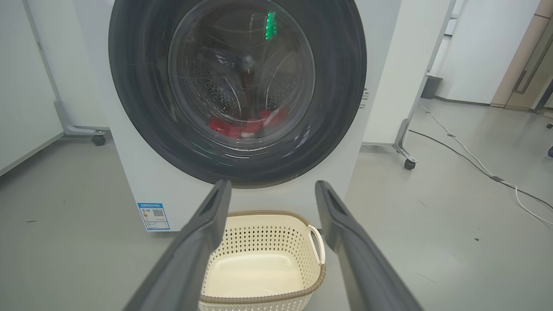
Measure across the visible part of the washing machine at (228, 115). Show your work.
Physical size ≈ 55.8 cm
Edge pixels: (106, 115), (368, 115)
Apparent size = 368 - 106 = 262 px
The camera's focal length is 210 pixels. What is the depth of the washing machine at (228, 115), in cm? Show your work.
Depth = focal length * physical size / apparent size = 210 * 55.8 / 262 = 44.7 cm
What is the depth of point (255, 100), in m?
0.501
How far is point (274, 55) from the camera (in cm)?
43.4
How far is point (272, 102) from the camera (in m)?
0.498
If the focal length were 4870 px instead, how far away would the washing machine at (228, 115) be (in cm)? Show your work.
Depth = focal length * physical size / apparent size = 4870 * 55.8 / 262 = 1037.2 cm
